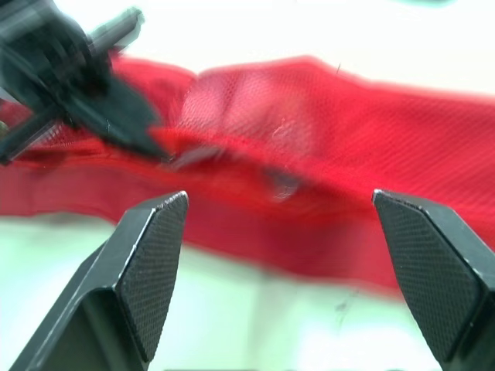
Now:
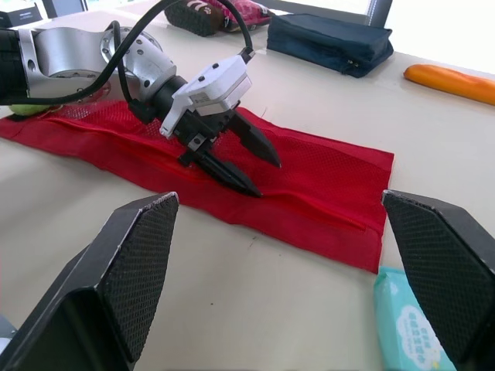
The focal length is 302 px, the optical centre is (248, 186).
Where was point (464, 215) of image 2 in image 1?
on the gripper
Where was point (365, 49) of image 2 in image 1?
out of view
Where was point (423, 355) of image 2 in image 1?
out of view
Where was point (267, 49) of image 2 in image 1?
out of view
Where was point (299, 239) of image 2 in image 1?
hidden
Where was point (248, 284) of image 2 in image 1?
out of view
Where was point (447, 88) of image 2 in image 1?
out of view
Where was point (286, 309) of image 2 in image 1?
out of view
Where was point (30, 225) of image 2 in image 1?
out of view
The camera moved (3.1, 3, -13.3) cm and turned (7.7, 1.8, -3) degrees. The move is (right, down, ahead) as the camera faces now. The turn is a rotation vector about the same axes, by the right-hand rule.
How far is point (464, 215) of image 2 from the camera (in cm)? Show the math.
Match in image 1: it moves with the camera, so can't triangulate
Depth ~ 7.2 cm
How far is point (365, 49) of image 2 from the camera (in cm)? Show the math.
Match in image 1: out of view, so can't triangulate
Depth ~ 52.3 cm
